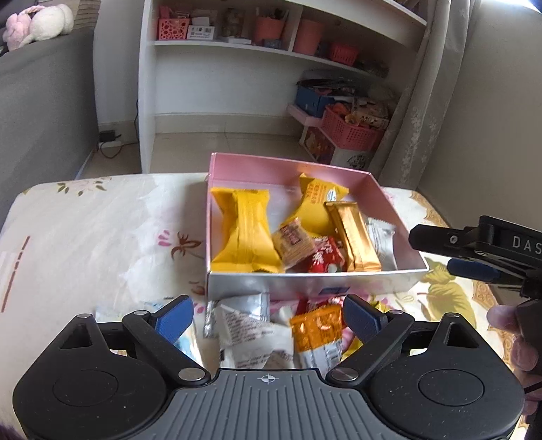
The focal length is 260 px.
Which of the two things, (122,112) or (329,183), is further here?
(122,112)

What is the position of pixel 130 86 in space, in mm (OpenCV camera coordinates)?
(-561, -545, 839)

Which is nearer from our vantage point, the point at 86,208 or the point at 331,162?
the point at 86,208

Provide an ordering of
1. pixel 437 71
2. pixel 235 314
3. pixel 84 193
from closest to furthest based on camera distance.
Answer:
pixel 235 314
pixel 84 193
pixel 437 71

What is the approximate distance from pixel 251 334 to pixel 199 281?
9.8 cm

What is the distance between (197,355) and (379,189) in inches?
13.11

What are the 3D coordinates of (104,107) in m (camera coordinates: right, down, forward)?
(-0.678, -0.472, 0.842)

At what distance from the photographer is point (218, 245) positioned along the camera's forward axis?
0.264 metres

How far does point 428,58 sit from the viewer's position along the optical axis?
0.598m

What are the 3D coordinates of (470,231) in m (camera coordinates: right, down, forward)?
(0.122, 0.005, 0.125)

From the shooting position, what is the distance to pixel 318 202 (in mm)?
313

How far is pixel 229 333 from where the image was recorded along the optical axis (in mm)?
183

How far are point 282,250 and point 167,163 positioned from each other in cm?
82.6

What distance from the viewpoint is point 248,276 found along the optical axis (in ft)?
0.702

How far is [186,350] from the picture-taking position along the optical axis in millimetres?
175

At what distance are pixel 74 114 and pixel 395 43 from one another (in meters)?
1.247

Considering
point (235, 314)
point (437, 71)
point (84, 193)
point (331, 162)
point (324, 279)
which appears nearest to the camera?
point (235, 314)

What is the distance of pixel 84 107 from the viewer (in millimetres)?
675

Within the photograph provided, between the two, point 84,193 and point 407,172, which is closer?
point 84,193

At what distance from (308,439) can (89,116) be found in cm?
107.7

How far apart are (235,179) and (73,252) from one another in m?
0.241

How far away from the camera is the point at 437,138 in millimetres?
837

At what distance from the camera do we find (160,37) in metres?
0.660
